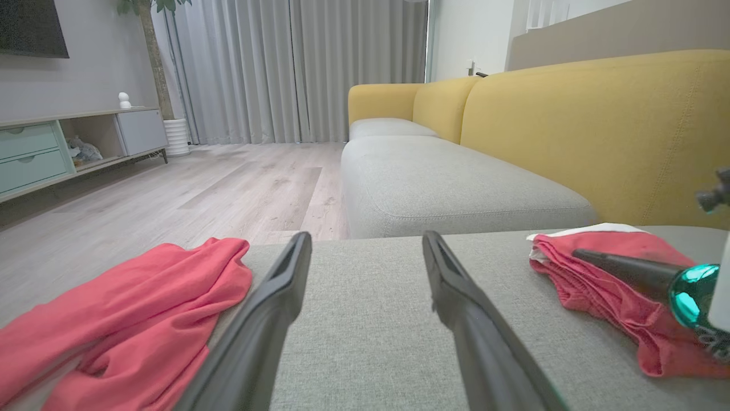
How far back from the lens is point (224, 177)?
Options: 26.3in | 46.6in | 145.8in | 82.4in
82.4in
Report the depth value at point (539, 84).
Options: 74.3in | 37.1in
37.1in
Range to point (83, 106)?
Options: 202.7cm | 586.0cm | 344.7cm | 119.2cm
202.7cm
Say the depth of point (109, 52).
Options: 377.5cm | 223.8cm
223.8cm
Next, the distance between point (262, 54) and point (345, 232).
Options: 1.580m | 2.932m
2.932m
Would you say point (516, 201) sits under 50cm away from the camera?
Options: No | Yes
No
